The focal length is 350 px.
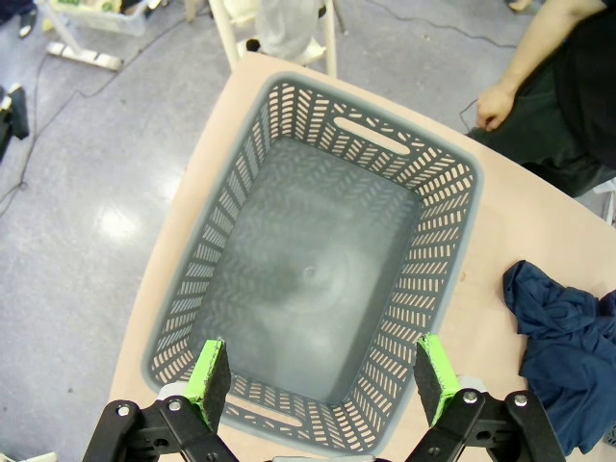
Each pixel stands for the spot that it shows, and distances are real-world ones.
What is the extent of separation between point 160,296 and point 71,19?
1.812 metres

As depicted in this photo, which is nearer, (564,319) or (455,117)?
(564,319)

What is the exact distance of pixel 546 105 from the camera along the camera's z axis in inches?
21.04

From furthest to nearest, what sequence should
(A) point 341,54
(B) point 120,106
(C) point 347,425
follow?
(A) point 341,54
(B) point 120,106
(C) point 347,425

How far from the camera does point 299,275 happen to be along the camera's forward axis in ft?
1.307

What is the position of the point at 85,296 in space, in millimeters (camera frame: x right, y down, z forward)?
(-887, 244, 1169)

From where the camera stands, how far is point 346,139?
367mm

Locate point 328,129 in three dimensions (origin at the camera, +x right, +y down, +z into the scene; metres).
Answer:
(0.021, -0.113, 0.360)

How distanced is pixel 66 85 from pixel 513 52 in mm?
2321

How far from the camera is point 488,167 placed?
1.447ft

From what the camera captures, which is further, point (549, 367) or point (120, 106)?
point (120, 106)

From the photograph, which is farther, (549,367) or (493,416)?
(549,367)

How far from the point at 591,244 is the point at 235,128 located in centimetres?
58.9

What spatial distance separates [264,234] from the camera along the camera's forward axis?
0.399m

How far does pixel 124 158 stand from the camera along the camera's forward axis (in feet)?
4.068

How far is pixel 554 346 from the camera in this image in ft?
1.246

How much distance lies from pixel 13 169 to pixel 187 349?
1.545m

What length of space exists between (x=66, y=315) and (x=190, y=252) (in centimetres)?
128.5

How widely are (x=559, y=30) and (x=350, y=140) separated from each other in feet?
1.590

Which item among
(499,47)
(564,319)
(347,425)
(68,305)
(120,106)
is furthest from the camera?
(499,47)

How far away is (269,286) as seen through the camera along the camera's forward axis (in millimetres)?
394

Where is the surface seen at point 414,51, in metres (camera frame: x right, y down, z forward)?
(0.495, -0.865, 1.435)

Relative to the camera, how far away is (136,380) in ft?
1.205
